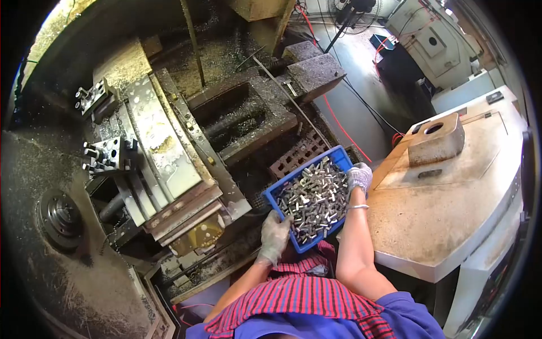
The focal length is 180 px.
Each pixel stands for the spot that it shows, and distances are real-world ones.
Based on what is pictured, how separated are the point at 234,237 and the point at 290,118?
0.449 metres

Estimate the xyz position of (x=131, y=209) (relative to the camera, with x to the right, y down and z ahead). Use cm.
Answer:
(-27.3, 7.6, 26.9)

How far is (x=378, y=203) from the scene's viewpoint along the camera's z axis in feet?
1.594

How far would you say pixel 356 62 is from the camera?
69.14 inches

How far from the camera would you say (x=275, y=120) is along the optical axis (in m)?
0.499

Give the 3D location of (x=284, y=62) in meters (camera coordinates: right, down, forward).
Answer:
(0.069, -0.429, 0.586)

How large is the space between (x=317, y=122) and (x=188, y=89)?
1.878ft

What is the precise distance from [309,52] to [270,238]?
693 mm

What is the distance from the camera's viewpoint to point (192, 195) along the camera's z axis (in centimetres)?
32.7

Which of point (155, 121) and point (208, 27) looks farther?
point (208, 27)

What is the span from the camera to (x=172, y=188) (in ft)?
0.977

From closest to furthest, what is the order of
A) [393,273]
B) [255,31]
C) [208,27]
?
[393,273] < [208,27] < [255,31]

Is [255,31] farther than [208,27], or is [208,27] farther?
[255,31]

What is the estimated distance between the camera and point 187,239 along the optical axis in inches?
13.43

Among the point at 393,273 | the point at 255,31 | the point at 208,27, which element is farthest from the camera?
the point at 255,31

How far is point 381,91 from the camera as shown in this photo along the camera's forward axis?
1.619 meters

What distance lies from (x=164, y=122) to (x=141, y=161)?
3.67 inches

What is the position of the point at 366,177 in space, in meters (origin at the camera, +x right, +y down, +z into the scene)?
(0.281, 0.016, 0.435)

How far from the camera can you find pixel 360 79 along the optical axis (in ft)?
5.342

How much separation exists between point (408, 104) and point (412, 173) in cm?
201.3

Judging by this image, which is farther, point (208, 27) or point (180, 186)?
point (208, 27)

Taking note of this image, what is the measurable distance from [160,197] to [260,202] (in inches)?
15.08

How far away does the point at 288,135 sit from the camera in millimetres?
679
